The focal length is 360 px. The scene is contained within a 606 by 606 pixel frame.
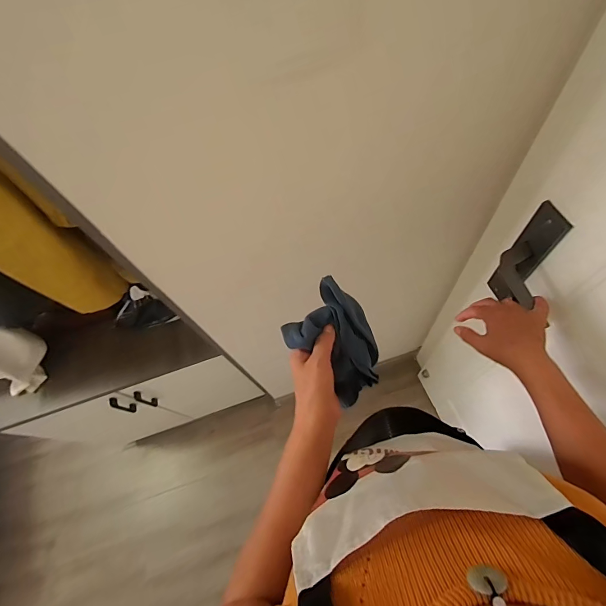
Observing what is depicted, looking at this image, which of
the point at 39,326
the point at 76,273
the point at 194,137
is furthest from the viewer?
the point at 39,326

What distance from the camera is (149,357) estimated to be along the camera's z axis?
3.115 ft

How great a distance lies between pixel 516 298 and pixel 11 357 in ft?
3.226

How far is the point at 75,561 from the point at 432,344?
1467 millimetres

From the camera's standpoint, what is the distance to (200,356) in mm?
885

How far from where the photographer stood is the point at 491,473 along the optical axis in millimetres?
294

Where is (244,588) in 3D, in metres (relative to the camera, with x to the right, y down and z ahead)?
(-0.053, 0.264, 0.348)

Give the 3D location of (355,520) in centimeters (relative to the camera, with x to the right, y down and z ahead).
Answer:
(4.1, 16.6, 28.1)

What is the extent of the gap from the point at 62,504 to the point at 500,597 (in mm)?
1655

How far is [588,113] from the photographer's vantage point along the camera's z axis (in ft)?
1.259

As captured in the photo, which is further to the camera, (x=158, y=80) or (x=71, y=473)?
(x=71, y=473)

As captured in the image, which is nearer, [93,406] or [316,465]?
[316,465]

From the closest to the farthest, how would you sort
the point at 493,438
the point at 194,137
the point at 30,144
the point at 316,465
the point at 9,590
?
the point at 316,465, the point at 30,144, the point at 194,137, the point at 493,438, the point at 9,590

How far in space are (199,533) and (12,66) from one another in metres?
1.632

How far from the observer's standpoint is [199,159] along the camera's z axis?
0.669 meters

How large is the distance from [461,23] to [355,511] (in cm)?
66.1

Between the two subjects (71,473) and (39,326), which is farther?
(71,473)

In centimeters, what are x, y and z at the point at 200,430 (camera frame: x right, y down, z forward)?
(-39.9, 49.9, 146.2)

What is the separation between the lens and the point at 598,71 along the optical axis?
14.14 inches

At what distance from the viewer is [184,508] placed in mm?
1530

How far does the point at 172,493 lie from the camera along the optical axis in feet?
4.941

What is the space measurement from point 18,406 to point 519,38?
122.6 centimetres

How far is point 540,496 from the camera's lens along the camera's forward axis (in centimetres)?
26.1
